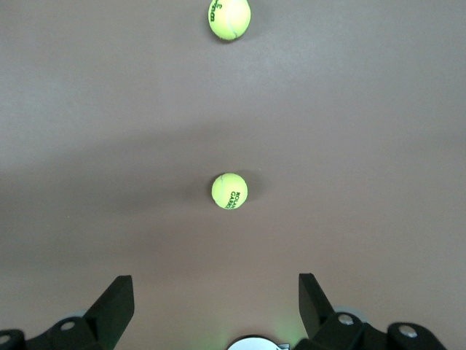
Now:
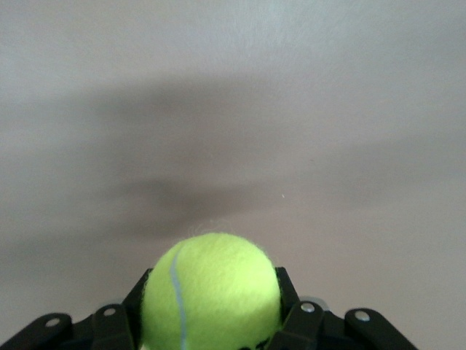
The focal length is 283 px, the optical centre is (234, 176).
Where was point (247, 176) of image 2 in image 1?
[241, 158]
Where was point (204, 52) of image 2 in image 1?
[220, 97]
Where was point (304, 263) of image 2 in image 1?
[274, 210]
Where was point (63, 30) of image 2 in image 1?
[157, 88]
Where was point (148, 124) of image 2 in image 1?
[192, 130]
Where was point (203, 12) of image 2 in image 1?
[220, 80]
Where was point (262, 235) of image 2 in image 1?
[249, 191]
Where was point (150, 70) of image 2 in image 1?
[195, 105]
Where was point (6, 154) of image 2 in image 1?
[120, 145]
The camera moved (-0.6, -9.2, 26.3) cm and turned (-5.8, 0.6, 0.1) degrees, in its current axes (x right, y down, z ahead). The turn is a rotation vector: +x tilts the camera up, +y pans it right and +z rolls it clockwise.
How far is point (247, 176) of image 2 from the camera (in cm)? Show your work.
In image 1: (241, 158)
Lens distortion: small
With the camera's turn undone = (241, 158) rotated by (5.8, -0.6, -0.1) degrees = (238, 129)
Disparity in y = 129 − 176 = -47 px
Pixels from centre = 129 − 176 = -47 px
Depth = (focal length × move down − pixels from centre × move ahead) ÷ disparity = (283 × (-9.2) − (-47) × 26.3) ÷ (-47) = (-2603.6 − (-1236.1)) ÷ (-47) = -1367.5 ÷ (-47) = 29.1 cm
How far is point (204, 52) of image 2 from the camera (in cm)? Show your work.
In image 1: (220, 97)
Lens distortion: small
With the camera's turn undone = (220, 97) rotated by (5.8, -0.6, -0.1) degrees = (216, 65)
Disparity in y = 65 − 52 = 13 px
Pixels from centre = 65 − 176 = -111 px
Depth = (focal length × move down − pixels from centre × move ahead) ÷ disparity = (283 × (-9.2) − (-111) × 26.3) ÷ 13 = (-2603.6 − (-2919.3)) ÷ 13 = 315.7 ÷ 13 = 24.3 cm
